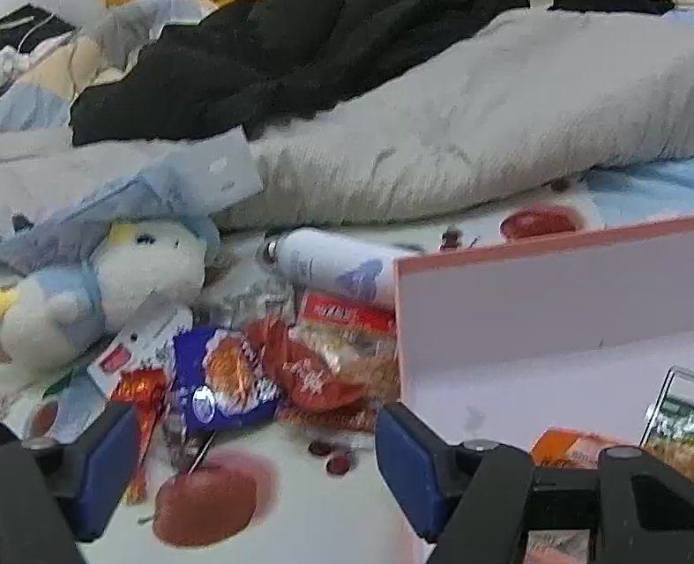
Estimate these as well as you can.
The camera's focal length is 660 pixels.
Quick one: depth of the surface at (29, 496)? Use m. It's roughly 0.074 metres from the lens.
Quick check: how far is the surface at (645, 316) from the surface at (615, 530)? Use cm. I'd say 50.7 centimetres.
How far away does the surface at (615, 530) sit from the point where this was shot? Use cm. That's 7.0 centimetres.
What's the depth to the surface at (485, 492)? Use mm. That's 83 millimetres.
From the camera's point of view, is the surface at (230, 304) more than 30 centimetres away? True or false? true
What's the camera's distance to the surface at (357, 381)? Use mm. That's 533 millimetres.
